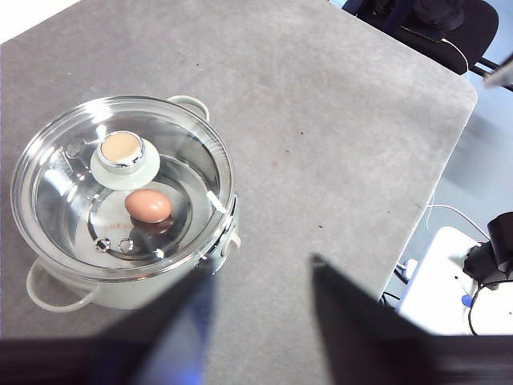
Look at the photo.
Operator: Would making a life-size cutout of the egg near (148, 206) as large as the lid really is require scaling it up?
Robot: Yes.
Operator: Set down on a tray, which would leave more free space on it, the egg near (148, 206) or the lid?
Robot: The egg.
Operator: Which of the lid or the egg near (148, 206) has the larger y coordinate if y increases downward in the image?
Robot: The egg.
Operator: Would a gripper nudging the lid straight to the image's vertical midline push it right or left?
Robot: Right.
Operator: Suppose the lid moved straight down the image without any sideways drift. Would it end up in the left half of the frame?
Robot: Yes.
